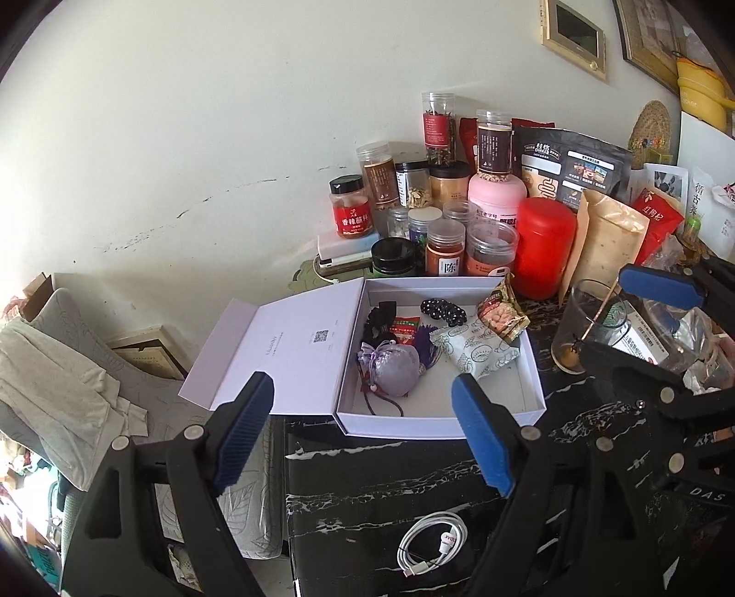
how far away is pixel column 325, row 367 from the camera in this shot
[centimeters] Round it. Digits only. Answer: 33
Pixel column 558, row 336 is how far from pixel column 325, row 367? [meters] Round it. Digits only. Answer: 0.31
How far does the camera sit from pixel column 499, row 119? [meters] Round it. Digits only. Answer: 0.34
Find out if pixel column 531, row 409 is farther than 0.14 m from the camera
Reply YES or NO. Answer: YES.
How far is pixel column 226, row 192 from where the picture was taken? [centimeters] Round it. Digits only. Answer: 49
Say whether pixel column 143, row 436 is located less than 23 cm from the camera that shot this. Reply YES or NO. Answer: NO.
